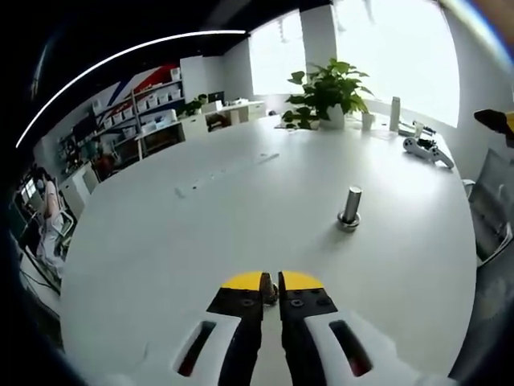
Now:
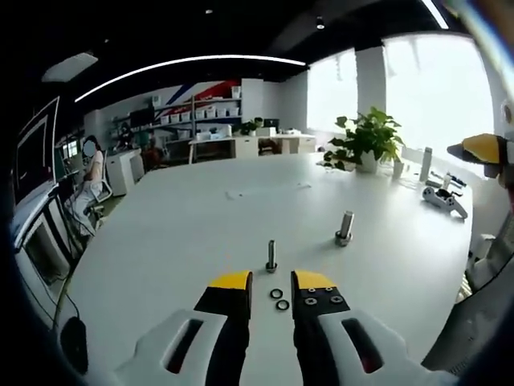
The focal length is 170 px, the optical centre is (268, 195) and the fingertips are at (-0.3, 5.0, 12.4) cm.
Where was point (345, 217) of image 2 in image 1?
[351, 195]
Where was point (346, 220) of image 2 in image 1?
[352, 199]
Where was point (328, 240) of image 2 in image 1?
[329, 226]
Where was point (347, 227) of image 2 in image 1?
[354, 207]
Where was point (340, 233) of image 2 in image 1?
[345, 216]
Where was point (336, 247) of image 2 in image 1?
[343, 235]
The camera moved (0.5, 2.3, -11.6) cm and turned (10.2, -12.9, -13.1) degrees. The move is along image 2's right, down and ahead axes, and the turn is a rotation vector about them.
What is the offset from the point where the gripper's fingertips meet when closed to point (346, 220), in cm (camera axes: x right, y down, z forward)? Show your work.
Match in image 1: (352, 199)
Lens distortion: small
Without the rotation = (352, 199) rotated by (-10.2, 12.9, 13.1) degrees = (403, 261)
Shift in x = 403 - 346 = 57 px
Pixels from centre = 403 - 268 = 135 px
Depth = (focal length * move right - pixels from centre * move ahead) / shift = (170 * 0.5 - 135 * (-11.6)) / 57 = (85 - (-1566)) / 57 = 1651 / 57 = 29.0 cm
Right of the camera ≈ 14.5 cm
Down from the camera ≈ 4.6 cm
Offset = (right, down, depth) - fingertips = (14.5, 4.6, 29.0) - (-0.3, 5.0, 12.4) = (14.8, -0.4, 16.6) cm
Between the fingers? no
